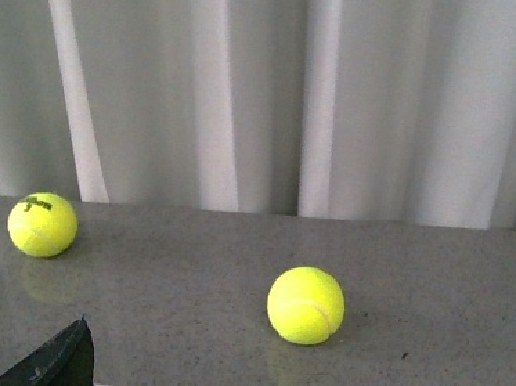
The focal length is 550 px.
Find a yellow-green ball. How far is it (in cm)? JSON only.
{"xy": [306, 302], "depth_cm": 45.2}
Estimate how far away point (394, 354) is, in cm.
47.5
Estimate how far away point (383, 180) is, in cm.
67.6
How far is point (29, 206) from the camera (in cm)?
55.9
